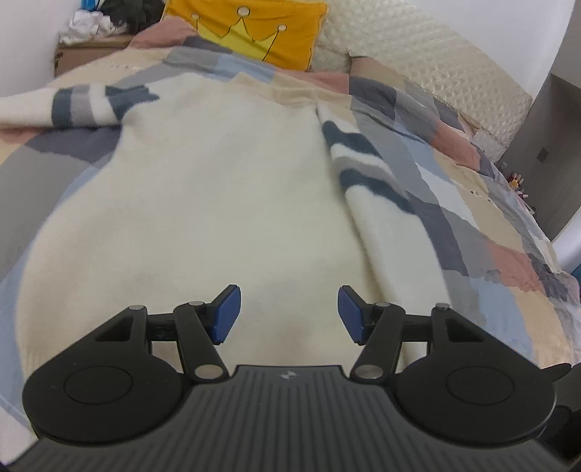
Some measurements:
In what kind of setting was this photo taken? A bedroom, facing a bed
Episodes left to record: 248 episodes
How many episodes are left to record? There are 248 episodes left to record.
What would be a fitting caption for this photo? A black gripper faces a bed with rumpled, colorful bedding and a yellow cushion.
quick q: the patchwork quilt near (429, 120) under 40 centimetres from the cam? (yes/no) no
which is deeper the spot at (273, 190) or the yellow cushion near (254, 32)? yellow cushion near (254, 32)
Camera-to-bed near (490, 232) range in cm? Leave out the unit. 52.6
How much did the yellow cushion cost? Can't tell from the photo
